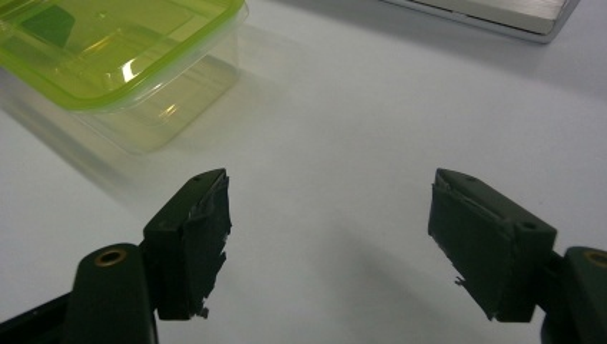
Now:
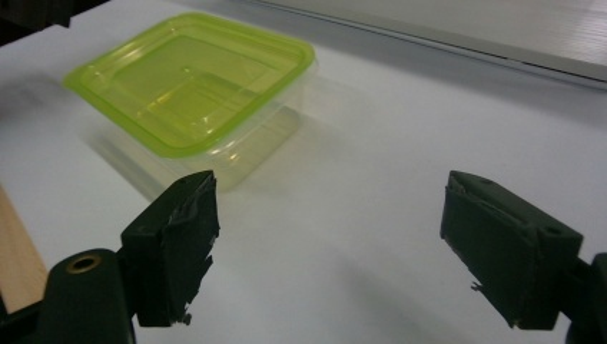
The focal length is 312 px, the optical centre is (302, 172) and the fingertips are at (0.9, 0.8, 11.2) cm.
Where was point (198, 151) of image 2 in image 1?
[110, 102]
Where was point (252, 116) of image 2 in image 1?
[172, 65]
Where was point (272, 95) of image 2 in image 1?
[195, 42]
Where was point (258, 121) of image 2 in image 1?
[178, 70]
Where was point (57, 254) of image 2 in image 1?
out of view
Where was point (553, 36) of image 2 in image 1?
out of view
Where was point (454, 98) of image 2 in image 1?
[398, 51]
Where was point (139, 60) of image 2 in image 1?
[48, 7]
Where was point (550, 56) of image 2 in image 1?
[494, 9]
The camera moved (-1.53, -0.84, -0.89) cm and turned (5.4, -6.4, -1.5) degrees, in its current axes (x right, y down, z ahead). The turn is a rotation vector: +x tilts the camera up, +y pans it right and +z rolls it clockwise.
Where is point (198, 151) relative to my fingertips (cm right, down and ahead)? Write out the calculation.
In image 1: (110, 102)
Lens distortion: small
Corrected for the turn = (110, 102) rotated by (-5.4, 6.4, 1.5) degrees = (159, 131)
Shift in x = 159 - 198 = -39 px
Pixels from centre = 159 - 302 = -143 px
Depth = (focal length * move right - pixels from centre * move ahead) / shift = (312 * (-1.53) - (-143) * (-0.89)) / (-39) = (-477.36 - 127.27) / (-39) = -604.63 / (-39) = 15.5 cm
Right of the camera = (x - centre x) * depth / focal length = (198 - 302) * 15.5 / 312 = -5.2 cm
Down from the camera = (y - centre y) * depth / focal length = (151 - 172) * 15.5 / 312 = -1.0 cm
Offset = (right, down, depth) - fingertips = (-5.2, -1.0, 15.5) - (0.9, 0.8, 11.2) = (-6.1, -1.8, 4.3) cm
Between the fingers? no
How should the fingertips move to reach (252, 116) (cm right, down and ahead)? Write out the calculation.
In image 1: (172, 65)
Lens distortion: small
Corrected for the turn = (172, 65) rotated by (-5.4, 6.4, 1.5) degrees = (216, 98)
Shift in x = 216 - 252 = -36 px
Pixels from centre = 216 - 302 = -86 px
Depth = (focal length * move right - pixels from centre * move ahead) / shift = (312 * (-1.53) - (-86) * (-0.89)) / (-36) = (-477.36 - 76.54) / (-36) = -553.9 / (-36) = 15.4 cm
Right of the camera = (x - centre x) * depth / focal length = (252 - 302) * 15.4 / 312 = -2.5 cm
Down from the camera = (y - centre y) * depth / focal length = (116 - 172) * 15.4 / 312 = -2.8 cm
Offset = (right, down, depth) - fingertips = (-2.5, -2.8, 15.4) - (0.9, 0.8, 11.2) = (-3.4, -3.6, 4.2) cm
Between the fingers? no
